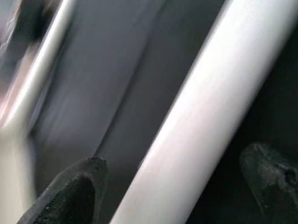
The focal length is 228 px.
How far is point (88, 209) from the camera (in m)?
0.077
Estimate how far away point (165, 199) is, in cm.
10.0
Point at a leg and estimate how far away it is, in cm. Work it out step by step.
Location: (203, 129)
Edge pixels: (166, 117), (224, 149)
Span in pixels = sqrt((224 - 166)**2 + (149 - 117)**2) = 66 px
Real span ~ 3.1 cm
Depth = focal length * real span / span in pixels = 228 * 3.1 / 66 = 10.7 cm
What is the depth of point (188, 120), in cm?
10.2
